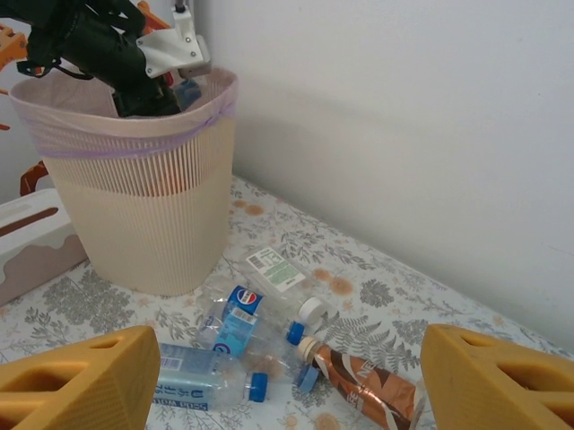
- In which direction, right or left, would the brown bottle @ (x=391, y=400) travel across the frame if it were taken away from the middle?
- right
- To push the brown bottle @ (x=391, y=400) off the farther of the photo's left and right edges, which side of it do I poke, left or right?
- right
